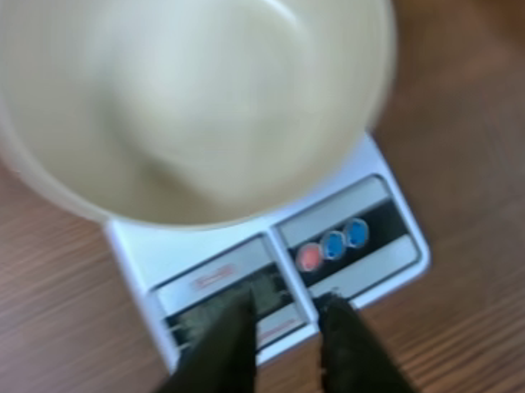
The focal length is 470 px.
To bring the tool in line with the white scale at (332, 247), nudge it right.
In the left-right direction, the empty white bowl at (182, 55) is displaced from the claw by 6.2 centimetres to the left.
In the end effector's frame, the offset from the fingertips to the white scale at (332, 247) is 2.0 centimetres to the right, 8.8 centimetres down and 13.9 centimetres forward.
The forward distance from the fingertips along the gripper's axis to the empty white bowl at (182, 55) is 18.2 centimetres.
